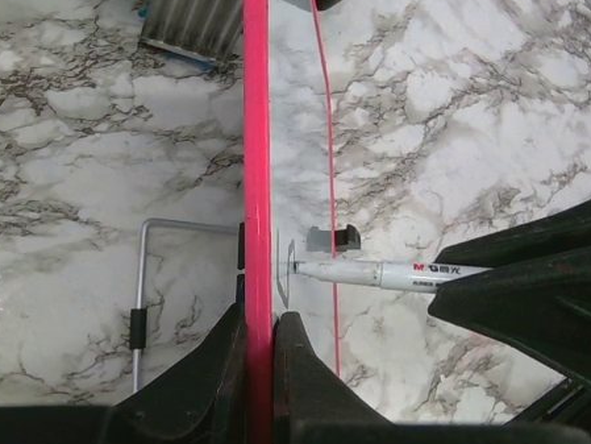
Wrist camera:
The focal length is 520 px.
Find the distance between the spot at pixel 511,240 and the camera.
Approximately 0.168 m.

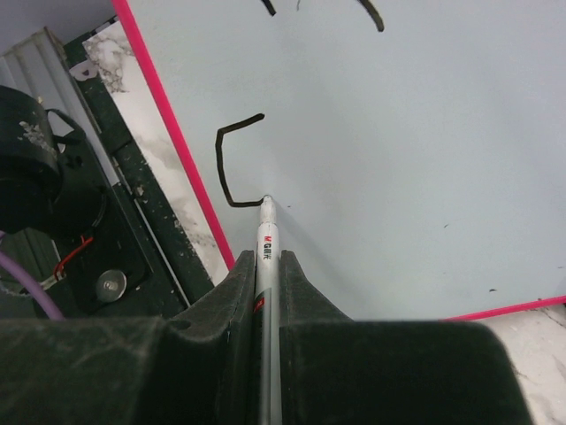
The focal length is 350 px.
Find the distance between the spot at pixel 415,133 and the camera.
Approximately 0.169 m.

